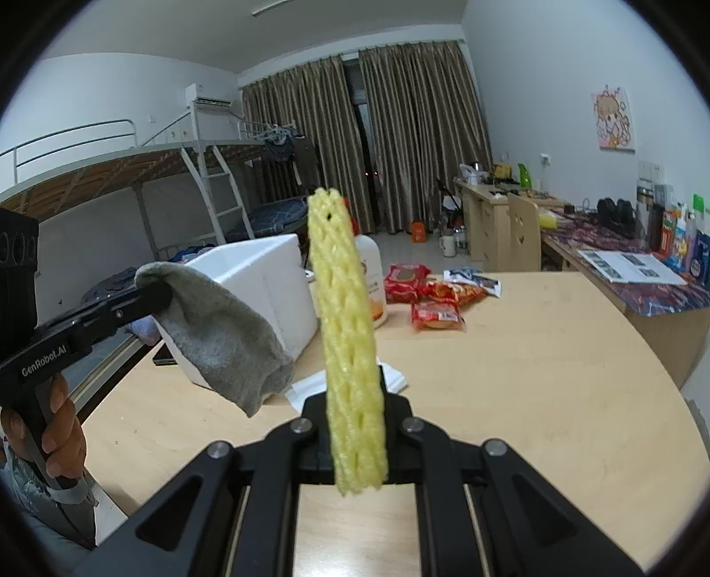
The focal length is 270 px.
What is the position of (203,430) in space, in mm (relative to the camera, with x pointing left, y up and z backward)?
(188, -159, -273)

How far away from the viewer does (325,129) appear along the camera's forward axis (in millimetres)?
3160

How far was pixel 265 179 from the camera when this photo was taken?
145.07 inches

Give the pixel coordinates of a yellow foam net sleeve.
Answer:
[346, 320]

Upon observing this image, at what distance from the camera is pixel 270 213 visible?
3.28 metres

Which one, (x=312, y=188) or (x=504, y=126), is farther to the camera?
(x=312, y=188)

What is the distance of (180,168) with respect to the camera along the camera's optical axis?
2106 millimetres

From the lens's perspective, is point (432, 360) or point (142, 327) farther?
point (142, 327)

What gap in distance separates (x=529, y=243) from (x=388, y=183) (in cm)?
291.3

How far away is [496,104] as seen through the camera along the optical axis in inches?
81.82

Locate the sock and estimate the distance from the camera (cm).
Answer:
(222,337), 16.8 cm

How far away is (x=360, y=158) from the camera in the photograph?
129.99 inches

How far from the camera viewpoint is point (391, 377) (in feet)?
1.00

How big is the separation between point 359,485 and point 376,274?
343 millimetres

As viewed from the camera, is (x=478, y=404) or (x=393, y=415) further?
(x=478, y=404)

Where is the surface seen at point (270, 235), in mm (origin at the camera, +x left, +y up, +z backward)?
(976, 759, -2943)

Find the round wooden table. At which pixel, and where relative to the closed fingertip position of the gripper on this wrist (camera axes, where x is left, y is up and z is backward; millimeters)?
(510,377), offset (-183, -53, -146)

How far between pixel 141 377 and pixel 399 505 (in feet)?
1.60

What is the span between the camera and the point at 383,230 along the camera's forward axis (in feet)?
12.81

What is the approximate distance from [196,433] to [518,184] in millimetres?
2730
